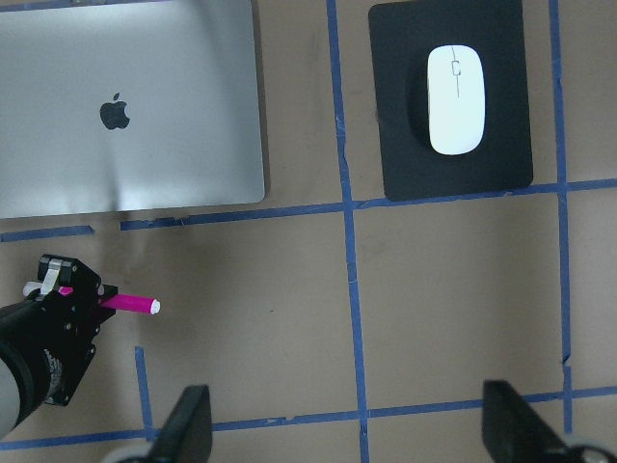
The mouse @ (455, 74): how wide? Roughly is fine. 2 inches
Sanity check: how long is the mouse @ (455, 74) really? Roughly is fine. 4 inches
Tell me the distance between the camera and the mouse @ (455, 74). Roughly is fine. 18 inches
